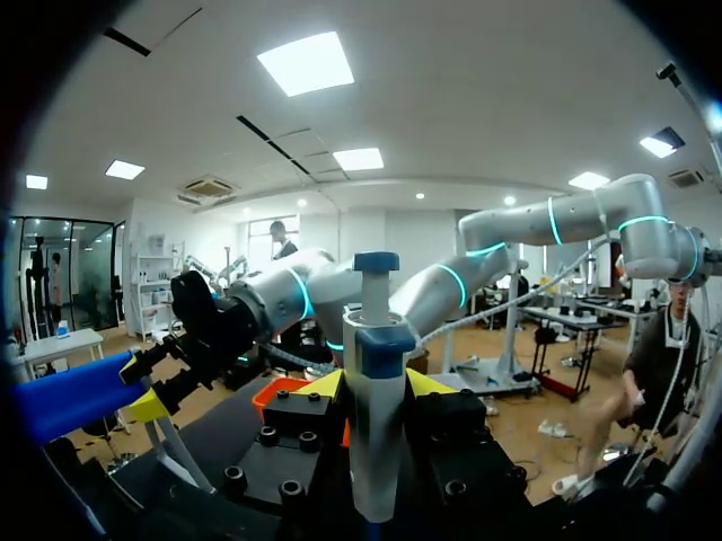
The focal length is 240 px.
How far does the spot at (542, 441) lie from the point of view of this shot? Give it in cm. 104.9 centimeters from the camera.
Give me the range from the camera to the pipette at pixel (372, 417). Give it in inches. Maybe 3.4 inches.
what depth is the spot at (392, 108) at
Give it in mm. I'd estimate 1842 millimeters.
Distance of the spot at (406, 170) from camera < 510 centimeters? yep
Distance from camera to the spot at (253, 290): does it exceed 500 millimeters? nope
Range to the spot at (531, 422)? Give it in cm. It's 129.8 centimeters away.
